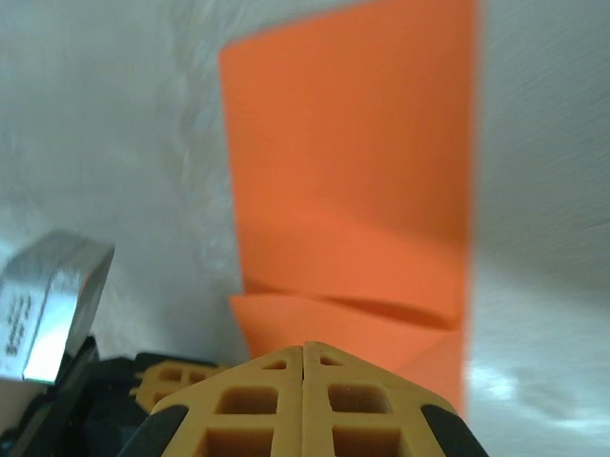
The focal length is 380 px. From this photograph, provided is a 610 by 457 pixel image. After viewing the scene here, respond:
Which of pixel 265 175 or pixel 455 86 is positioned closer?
pixel 455 86

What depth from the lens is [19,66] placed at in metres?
0.30

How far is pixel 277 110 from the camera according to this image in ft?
0.48

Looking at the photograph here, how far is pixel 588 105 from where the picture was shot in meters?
0.09

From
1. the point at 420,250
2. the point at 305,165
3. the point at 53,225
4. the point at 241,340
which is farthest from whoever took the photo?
the point at 53,225

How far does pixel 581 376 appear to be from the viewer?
0.10 metres

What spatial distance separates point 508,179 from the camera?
102 mm

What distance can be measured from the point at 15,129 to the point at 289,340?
332mm

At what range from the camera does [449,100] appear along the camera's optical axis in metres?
0.11

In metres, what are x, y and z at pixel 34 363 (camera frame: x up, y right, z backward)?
(-0.047, -0.092, -0.128)

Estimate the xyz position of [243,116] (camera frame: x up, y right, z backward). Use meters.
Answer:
(0.046, -0.025, -0.158)

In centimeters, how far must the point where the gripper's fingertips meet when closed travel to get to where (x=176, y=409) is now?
3.9

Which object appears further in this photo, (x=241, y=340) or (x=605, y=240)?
(x=241, y=340)

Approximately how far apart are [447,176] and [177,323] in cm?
17.8

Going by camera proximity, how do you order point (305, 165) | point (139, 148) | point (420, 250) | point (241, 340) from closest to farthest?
point (420, 250)
point (305, 165)
point (241, 340)
point (139, 148)

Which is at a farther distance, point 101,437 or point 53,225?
point 53,225

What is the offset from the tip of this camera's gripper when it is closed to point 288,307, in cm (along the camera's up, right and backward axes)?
(-0.2, -0.7, -7.0)

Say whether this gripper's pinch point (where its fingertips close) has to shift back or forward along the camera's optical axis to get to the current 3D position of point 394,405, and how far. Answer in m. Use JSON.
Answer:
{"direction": "back", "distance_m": 0.030}

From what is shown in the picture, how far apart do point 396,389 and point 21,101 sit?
375mm

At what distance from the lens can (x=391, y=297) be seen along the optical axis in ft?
0.43

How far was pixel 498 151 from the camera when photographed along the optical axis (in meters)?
0.10

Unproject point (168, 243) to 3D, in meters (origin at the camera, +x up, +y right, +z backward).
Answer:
(-0.010, -0.076, -0.213)

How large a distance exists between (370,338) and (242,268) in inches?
2.72

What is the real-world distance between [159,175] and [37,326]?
10.2cm

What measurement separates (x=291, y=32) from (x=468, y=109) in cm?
7.1

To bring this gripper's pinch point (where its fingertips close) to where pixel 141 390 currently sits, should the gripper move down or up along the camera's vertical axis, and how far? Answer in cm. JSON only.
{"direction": "down", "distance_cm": 3.5}

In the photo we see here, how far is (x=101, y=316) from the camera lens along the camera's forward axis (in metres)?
0.29
